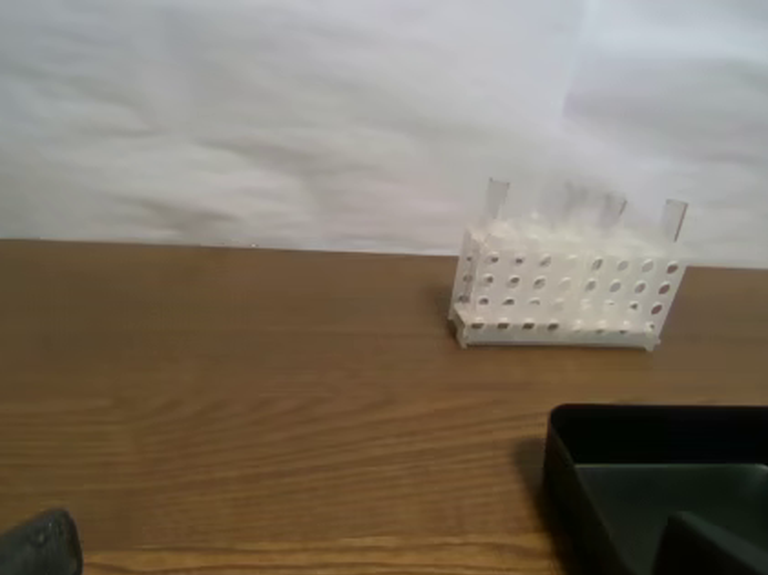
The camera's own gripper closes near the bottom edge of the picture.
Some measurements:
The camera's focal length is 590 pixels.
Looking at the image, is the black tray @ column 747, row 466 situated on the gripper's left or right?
right
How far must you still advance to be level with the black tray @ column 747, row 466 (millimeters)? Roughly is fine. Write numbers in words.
two hundred forty-three millimetres
